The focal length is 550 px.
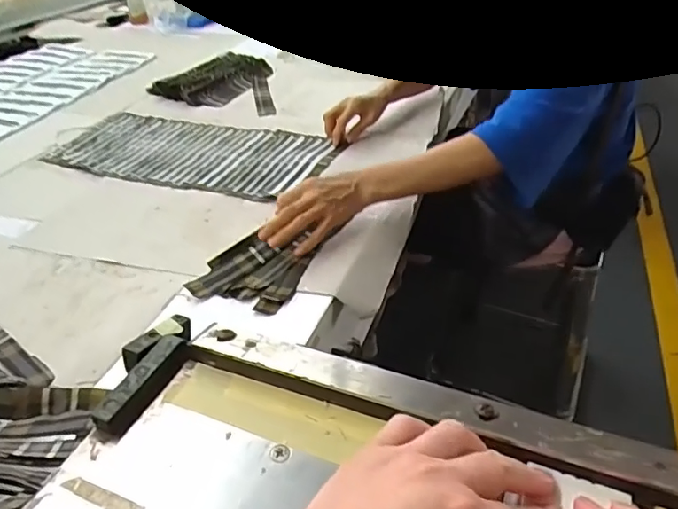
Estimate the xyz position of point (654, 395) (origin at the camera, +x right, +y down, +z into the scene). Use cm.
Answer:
(81.6, 36.5, 149.0)

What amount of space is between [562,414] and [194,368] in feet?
3.96

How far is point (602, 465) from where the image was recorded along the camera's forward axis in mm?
313

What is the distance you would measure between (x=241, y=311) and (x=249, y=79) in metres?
0.91

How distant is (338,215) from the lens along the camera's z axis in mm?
727

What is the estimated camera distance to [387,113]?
1082mm

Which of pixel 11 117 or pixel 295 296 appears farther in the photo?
pixel 11 117

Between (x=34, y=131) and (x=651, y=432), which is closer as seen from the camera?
(x=34, y=131)

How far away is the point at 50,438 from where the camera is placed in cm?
47.6

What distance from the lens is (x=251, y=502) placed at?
30.1 centimetres

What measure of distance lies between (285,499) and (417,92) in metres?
0.98

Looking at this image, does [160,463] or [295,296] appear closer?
[160,463]

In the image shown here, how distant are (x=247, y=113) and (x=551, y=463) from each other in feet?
3.41

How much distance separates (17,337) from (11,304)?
79 millimetres

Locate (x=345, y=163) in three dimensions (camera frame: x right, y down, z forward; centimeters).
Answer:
(1.0, -15.7, 94.6)

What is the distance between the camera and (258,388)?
0.37 metres

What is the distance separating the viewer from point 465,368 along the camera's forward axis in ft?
5.13

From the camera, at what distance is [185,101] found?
1.27 m

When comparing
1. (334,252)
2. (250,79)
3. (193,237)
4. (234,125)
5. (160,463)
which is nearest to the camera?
(160,463)

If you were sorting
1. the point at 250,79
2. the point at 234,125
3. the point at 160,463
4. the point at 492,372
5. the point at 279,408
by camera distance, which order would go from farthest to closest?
the point at 492,372 > the point at 250,79 > the point at 234,125 > the point at 279,408 > the point at 160,463

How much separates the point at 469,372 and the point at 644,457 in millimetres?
1275

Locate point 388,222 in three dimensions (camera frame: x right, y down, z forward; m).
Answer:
(0.068, -0.045, 0.764)

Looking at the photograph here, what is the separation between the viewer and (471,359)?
1566mm
